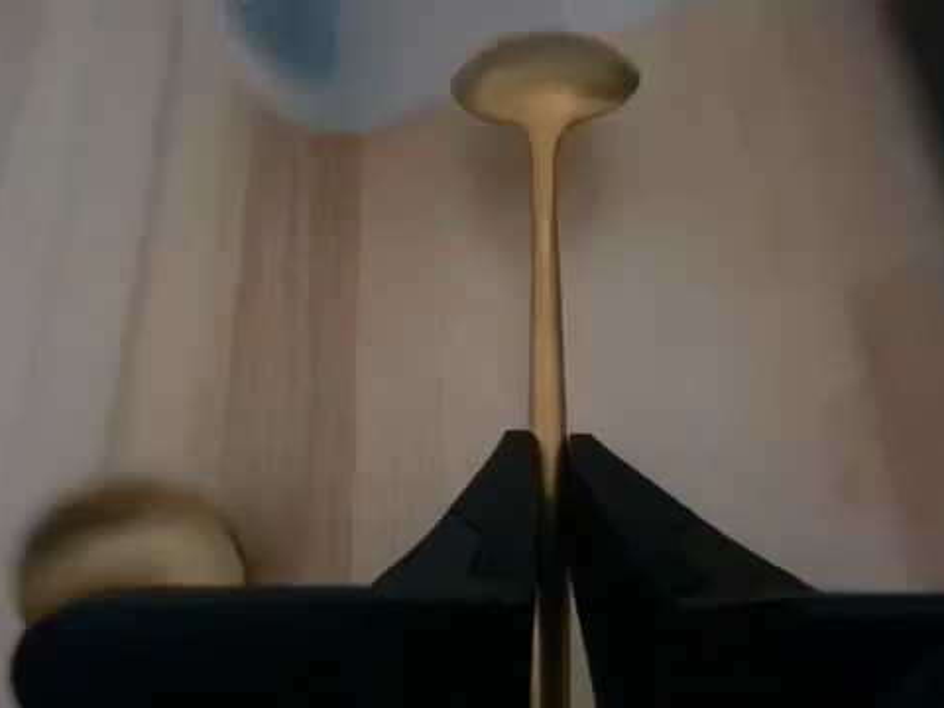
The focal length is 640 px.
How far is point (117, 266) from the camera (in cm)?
14.2
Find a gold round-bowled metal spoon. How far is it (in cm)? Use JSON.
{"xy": [132, 533], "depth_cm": 12.1}
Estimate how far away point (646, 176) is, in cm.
14.9
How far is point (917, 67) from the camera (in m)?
0.159
